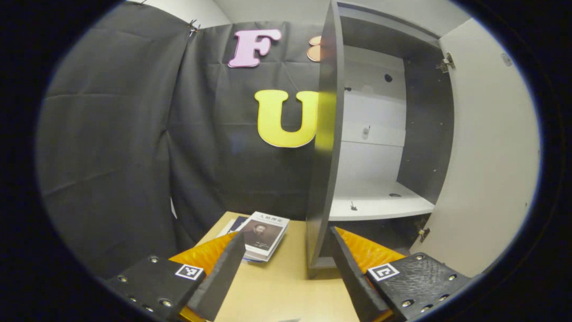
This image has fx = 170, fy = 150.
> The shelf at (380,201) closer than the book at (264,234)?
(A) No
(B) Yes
(B) Yes
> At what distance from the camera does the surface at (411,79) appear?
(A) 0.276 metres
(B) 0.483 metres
(B) 0.483 metres
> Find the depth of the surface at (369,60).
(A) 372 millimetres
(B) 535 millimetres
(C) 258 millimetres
(B) 535 millimetres
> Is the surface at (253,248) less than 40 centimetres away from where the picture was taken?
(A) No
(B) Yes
(A) No
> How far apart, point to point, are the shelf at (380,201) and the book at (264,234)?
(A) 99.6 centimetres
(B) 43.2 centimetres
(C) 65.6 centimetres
(B) 43.2 centimetres
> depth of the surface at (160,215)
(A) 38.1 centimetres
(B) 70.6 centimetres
(B) 70.6 centimetres
